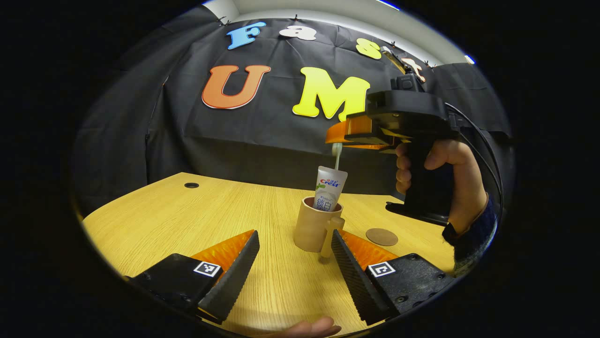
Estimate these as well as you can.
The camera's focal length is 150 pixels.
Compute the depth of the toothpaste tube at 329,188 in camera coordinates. Roughly 0.207 m.
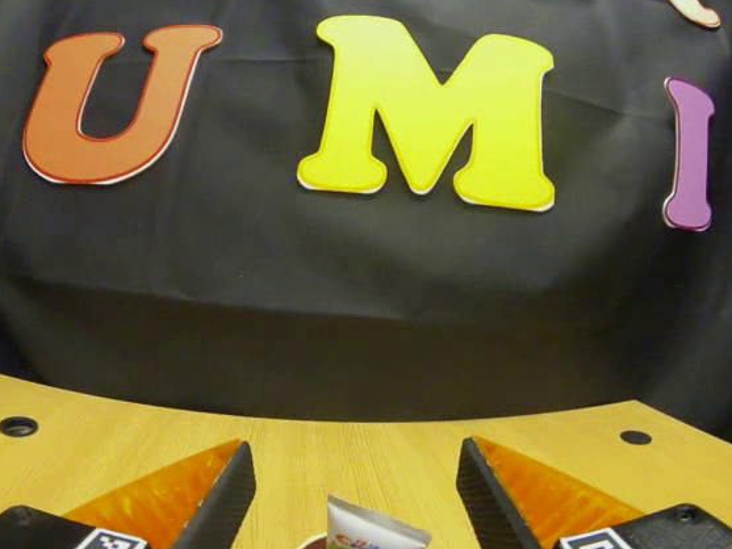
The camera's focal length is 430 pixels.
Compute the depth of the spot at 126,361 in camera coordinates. Roughly 0.461 m.
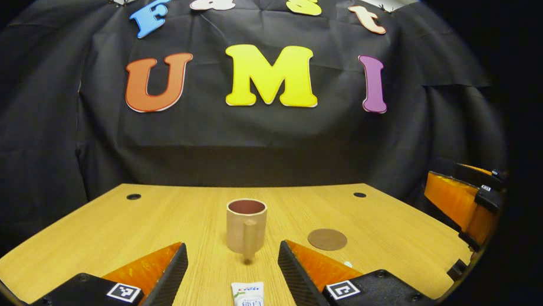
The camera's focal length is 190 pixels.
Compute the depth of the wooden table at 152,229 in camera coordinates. Roughly 0.322 m.
